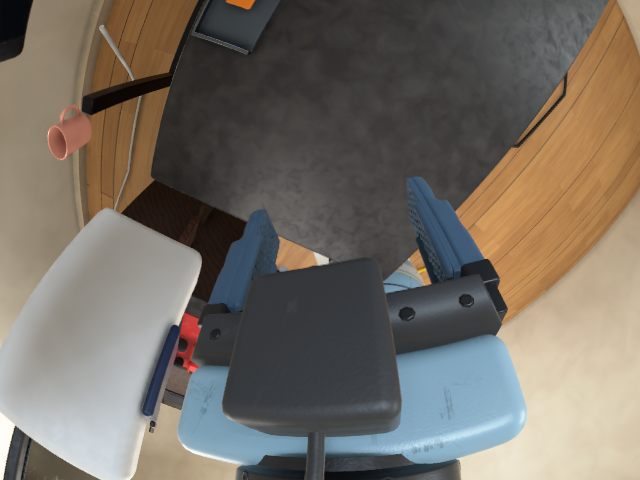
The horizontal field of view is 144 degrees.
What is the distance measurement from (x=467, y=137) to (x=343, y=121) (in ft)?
0.859

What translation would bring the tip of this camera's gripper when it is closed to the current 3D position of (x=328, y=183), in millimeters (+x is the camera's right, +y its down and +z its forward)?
(6, -101, 368)

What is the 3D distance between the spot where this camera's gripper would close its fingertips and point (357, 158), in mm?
366

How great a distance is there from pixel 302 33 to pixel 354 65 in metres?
0.108

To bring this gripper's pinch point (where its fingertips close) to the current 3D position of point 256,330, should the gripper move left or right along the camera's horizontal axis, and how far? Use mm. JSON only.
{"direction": "left", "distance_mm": 24}

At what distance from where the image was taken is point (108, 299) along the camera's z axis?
337 millimetres

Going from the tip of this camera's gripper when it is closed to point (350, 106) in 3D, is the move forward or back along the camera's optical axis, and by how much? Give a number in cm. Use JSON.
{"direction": "forward", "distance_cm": 26.3}

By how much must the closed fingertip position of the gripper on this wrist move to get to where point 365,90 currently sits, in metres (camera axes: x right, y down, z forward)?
(0.070, -0.250, 0.242)

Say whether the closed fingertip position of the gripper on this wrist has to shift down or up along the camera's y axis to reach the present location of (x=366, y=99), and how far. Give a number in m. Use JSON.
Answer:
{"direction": "up", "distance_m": 0.237}

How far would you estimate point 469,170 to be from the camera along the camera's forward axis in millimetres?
485

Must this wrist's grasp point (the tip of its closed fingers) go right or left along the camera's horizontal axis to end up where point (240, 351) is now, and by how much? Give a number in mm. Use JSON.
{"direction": "left", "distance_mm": 27}

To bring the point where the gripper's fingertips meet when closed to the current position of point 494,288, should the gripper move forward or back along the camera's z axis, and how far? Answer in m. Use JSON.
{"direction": "back", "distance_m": 0.085}

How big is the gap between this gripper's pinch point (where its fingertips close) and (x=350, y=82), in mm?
353

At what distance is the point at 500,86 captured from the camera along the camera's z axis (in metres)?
0.356

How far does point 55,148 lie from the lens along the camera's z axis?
35.3 cm

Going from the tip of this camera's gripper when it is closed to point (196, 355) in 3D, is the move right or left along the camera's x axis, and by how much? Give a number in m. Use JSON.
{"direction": "left", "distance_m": 0.052}

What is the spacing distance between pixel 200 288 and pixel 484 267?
83.9 cm

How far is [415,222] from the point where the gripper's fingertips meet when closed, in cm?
4.7

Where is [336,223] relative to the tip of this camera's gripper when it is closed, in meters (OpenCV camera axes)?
(0.027, -0.021, 0.433)

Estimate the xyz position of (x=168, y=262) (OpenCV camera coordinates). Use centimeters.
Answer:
(-31.4, 4.7, 46.4)
